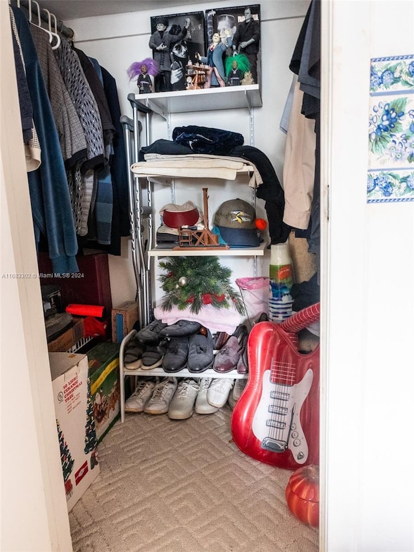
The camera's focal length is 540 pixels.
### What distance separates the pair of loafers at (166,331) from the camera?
2.14 meters

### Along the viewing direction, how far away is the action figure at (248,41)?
2.02 meters

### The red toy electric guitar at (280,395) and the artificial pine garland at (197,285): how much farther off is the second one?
0.36 meters

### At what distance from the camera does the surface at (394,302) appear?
1.24 meters

